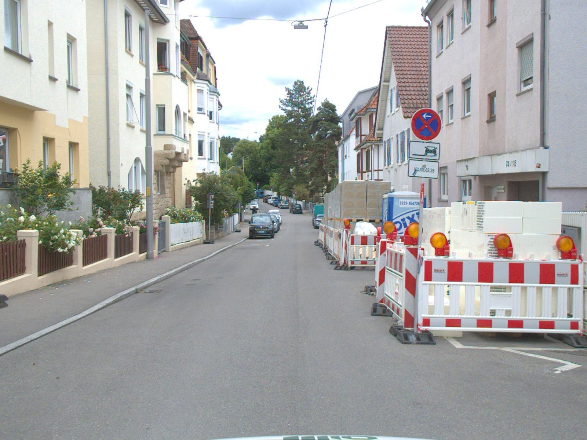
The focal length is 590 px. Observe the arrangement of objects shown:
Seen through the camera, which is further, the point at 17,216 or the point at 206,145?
the point at 206,145

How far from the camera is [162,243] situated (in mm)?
24672

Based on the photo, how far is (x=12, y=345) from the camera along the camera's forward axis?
24.7 feet

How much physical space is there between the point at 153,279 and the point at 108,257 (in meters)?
3.16

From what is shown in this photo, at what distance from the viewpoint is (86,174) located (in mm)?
21251

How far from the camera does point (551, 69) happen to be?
1385 cm

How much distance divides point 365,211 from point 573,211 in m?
7.61

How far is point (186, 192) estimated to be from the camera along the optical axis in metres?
40.7

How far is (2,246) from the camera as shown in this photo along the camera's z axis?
43.2 feet

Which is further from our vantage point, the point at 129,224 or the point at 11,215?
the point at 129,224

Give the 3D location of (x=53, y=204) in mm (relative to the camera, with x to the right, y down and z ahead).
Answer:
(-6307, -380, 15618)

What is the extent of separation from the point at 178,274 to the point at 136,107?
12840 millimetres

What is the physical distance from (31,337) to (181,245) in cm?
2001

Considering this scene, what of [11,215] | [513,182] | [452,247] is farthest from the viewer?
[513,182]

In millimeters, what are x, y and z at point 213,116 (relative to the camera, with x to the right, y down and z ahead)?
(-6784, -8357, 50147)

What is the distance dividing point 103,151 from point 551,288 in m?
21.6

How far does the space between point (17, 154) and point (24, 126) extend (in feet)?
2.66

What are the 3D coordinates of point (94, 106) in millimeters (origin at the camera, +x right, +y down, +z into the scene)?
(-8427, -4602, 25181)

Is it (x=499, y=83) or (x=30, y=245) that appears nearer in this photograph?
(x=30, y=245)

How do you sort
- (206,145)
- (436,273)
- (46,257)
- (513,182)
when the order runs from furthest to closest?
1. (206,145)
2. (513,182)
3. (46,257)
4. (436,273)

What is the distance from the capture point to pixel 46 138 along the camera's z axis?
18.0 meters

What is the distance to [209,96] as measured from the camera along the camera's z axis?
49.7m

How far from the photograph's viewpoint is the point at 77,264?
1495 centimetres
